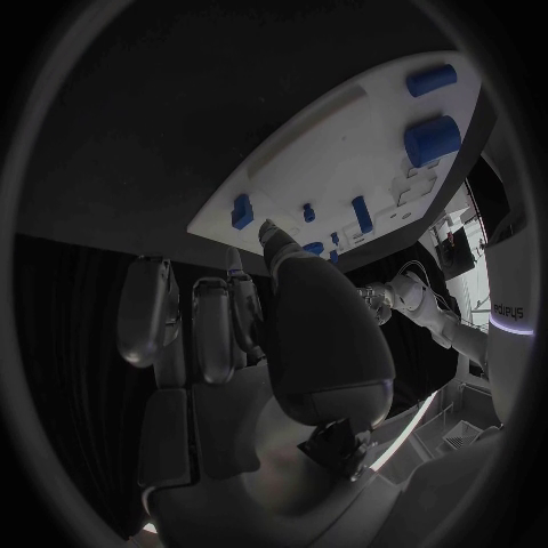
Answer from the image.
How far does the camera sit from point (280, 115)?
Approximately 100 millimeters.
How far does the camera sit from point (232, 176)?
Approximately 139 millimeters.
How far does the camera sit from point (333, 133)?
Approximately 96 millimeters.
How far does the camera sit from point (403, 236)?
Approximately 421 millimeters.
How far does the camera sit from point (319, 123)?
Approximately 90 millimeters.
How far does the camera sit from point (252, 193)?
Approximately 159 millimeters.
